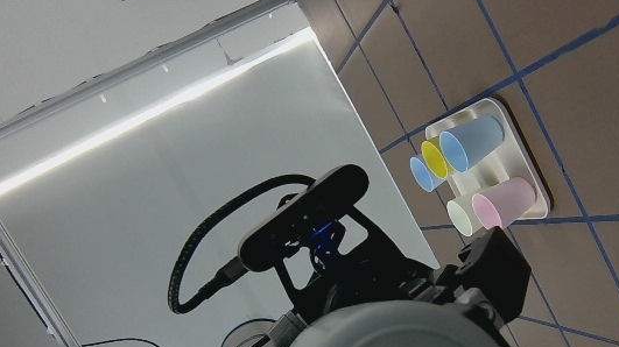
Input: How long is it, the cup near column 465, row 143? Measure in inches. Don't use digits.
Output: Four inches.
